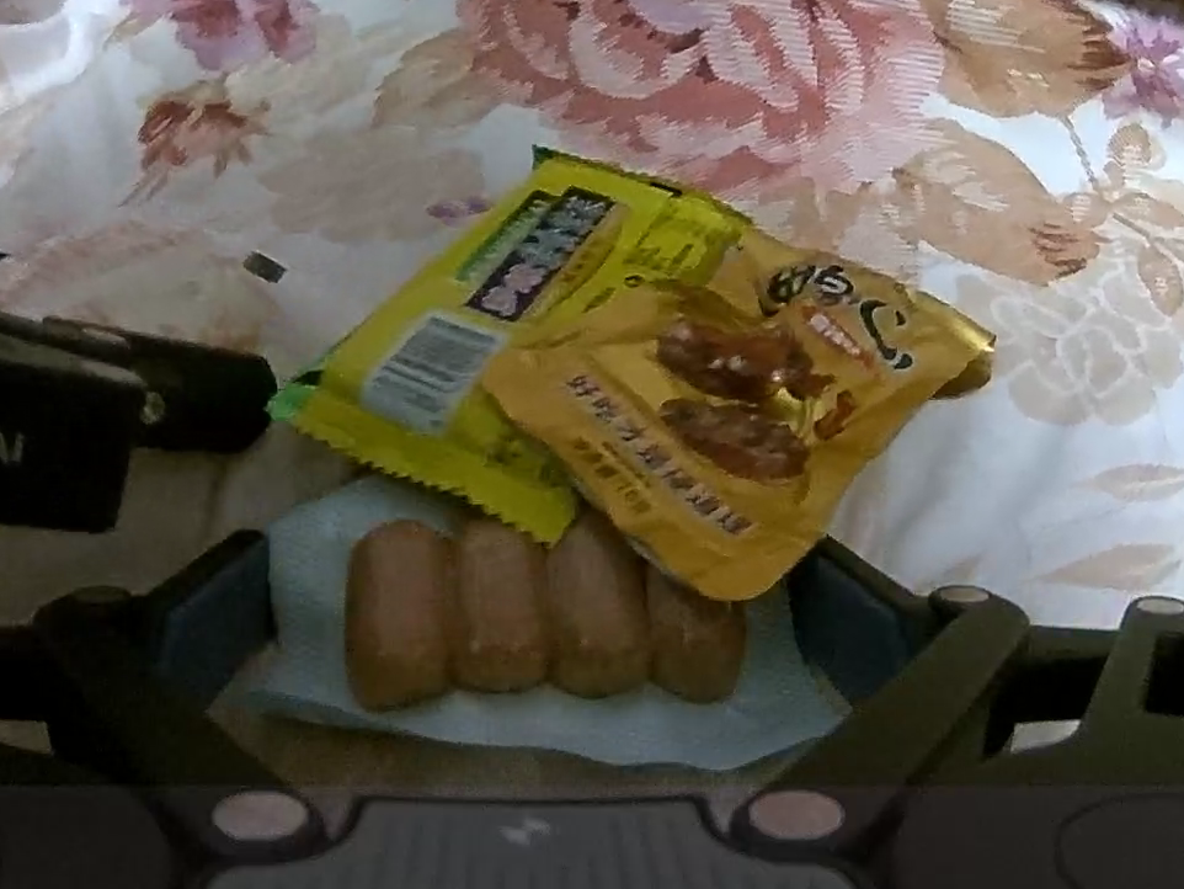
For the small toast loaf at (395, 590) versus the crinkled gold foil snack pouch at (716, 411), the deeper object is the crinkled gold foil snack pouch.
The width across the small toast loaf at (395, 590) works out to 0.6 inches.
